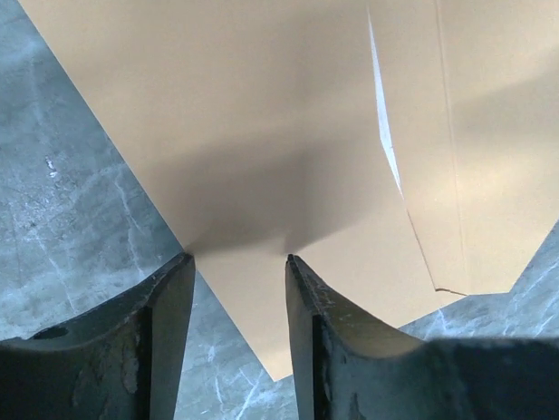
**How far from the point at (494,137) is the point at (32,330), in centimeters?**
19.8 centimeters

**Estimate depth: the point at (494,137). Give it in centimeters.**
15.6 centimeters

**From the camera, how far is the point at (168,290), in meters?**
0.103 meters

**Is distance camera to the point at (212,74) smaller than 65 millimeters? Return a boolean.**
false

